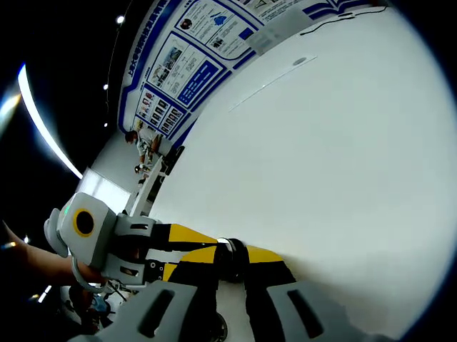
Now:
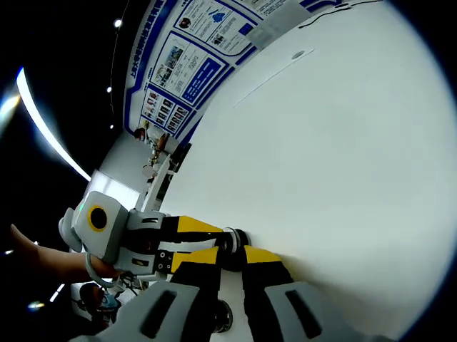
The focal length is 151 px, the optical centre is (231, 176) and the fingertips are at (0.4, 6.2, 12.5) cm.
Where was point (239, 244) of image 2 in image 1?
[234, 255]
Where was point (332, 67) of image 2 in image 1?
[334, 76]
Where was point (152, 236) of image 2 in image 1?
[141, 244]
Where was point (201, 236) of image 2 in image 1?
[194, 246]
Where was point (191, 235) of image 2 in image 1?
[183, 245]
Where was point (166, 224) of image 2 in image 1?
[157, 232]
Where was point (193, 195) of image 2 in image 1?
[184, 202]
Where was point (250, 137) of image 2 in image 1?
[247, 144]
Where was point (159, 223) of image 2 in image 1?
[149, 230]
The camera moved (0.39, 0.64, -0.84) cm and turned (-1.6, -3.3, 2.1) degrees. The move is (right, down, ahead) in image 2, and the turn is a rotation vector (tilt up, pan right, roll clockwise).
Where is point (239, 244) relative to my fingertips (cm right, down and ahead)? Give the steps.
Same point in image 1: (234, 255)
Lens distortion: too large to triangulate
Estimated depth ≈ 12.0 cm
Right of the camera ≈ 0.7 cm
Down from the camera ≈ 5.9 cm
From the fingertips = (right, down, depth) - fingertips = (0.7, 5.9, 12.0) - (0.4, 6.2, 12.5) = (0.3, -0.3, -0.5) cm
Between the fingers? yes
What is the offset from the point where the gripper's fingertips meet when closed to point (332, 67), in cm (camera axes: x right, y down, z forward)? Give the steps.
Same point in image 1: (334, 76)
Lens distortion: too large to triangulate
Estimated depth ≈ 14.0 cm
Right of the camera ≈ 14.9 cm
Down from the camera ≈ -16.1 cm
From the fingertips = (right, down, depth) - fingertips = (14.9, -16.1, 14.0) - (0.4, 6.2, 12.5) = (14.5, -22.3, 1.5) cm
Between the fingers? no
